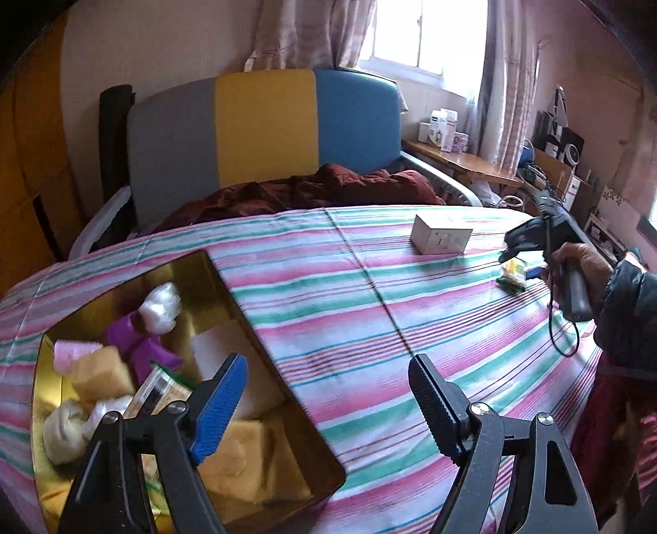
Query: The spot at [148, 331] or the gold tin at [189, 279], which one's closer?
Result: The spot at [148, 331] is closer.
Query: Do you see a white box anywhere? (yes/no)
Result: Yes.
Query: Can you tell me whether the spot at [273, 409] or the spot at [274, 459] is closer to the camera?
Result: The spot at [274, 459] is closer.
